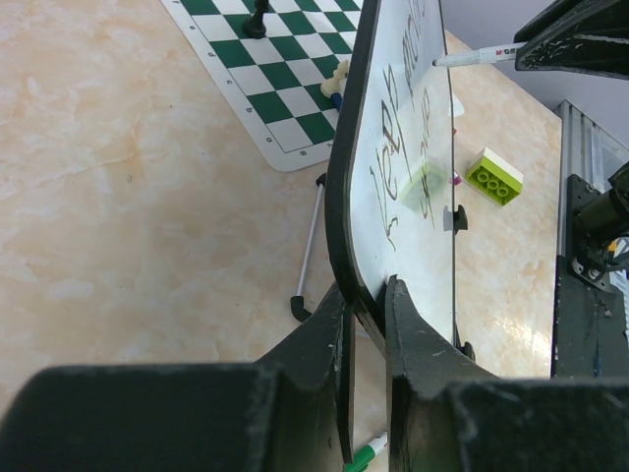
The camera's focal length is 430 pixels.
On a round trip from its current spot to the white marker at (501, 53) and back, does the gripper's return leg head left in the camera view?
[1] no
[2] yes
2
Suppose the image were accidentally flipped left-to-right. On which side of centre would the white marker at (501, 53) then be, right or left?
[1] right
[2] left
2
